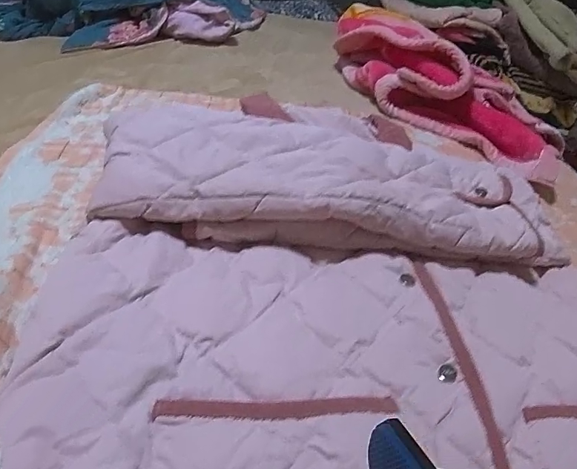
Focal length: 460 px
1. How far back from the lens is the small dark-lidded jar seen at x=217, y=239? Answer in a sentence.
This photo doesn't show any small dark-lidded jar.
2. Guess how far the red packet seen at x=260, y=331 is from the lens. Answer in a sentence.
I'd need a view that shows the red packet, and this one doesn't.
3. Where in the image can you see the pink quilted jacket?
x=256, y=386
